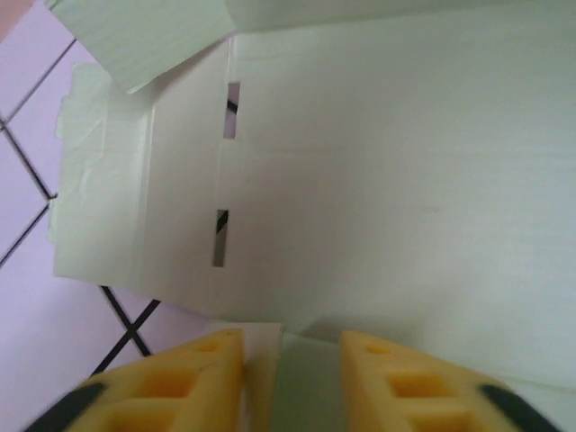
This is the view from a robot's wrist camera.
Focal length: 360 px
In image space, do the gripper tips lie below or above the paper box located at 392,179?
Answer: below
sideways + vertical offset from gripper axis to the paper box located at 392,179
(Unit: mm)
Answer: right: 30 mm; up: 35 mm
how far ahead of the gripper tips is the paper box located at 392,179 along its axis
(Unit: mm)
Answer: about 32 mm
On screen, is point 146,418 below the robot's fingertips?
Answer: yes
